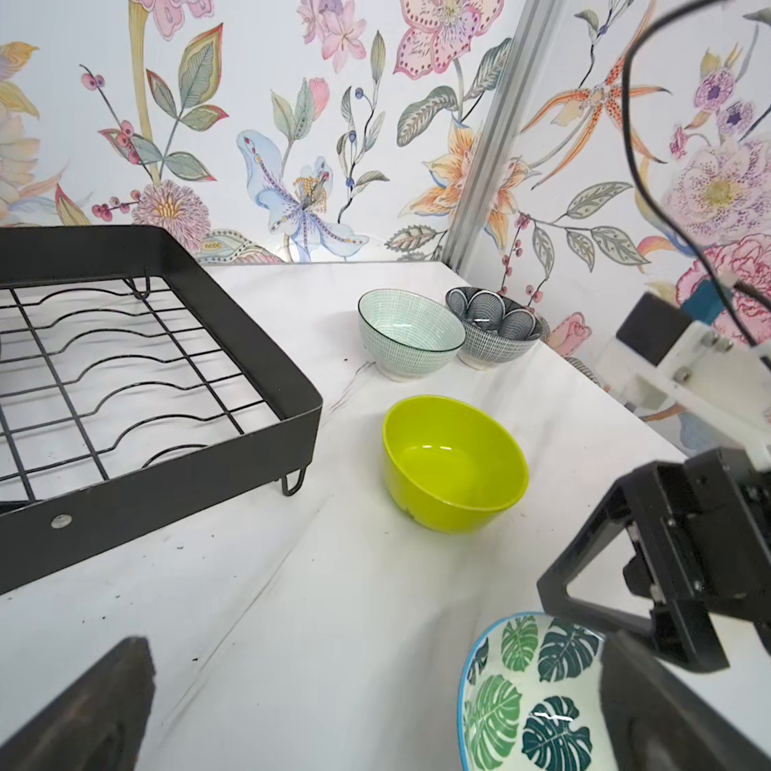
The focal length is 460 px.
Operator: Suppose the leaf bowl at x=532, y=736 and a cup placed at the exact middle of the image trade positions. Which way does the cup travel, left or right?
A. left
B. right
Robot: B
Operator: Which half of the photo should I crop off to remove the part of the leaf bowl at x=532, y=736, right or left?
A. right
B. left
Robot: A
